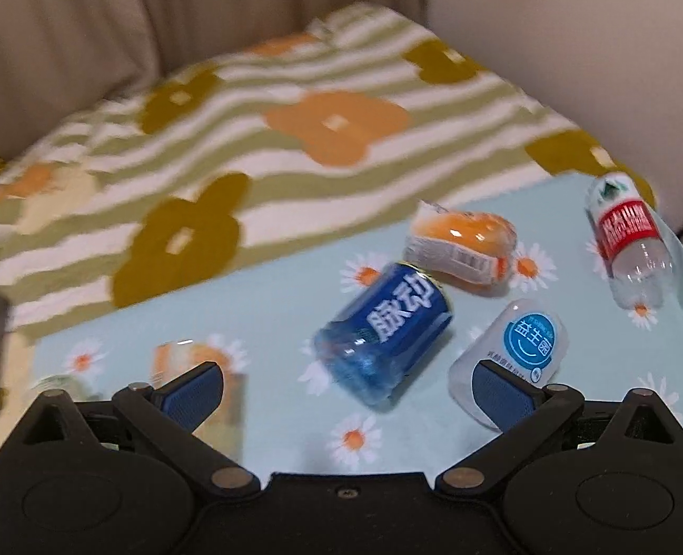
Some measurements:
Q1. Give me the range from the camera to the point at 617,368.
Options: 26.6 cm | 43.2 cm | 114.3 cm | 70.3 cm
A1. 26.6 cm

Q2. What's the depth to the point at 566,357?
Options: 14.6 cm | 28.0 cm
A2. 28.0 cm

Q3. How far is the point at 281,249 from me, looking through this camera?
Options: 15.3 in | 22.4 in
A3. 22.4 in

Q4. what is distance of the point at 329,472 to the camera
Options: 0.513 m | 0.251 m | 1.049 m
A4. 0.251 m

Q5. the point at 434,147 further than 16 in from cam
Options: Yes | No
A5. Yes

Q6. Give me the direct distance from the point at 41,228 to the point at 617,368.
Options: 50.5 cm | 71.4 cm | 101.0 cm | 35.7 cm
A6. 101.0 cm

